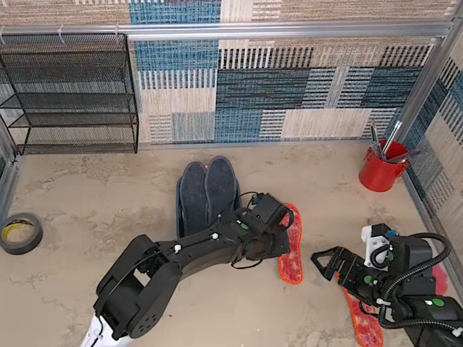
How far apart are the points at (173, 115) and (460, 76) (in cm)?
74.1
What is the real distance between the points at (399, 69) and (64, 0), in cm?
87.4
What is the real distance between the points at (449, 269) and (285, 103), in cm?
60.8
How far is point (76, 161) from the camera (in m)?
1.198
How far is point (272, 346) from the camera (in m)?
0.852
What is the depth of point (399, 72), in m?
1.083
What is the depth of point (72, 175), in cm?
117.3
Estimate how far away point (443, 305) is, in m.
0.592
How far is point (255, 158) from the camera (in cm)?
121.3
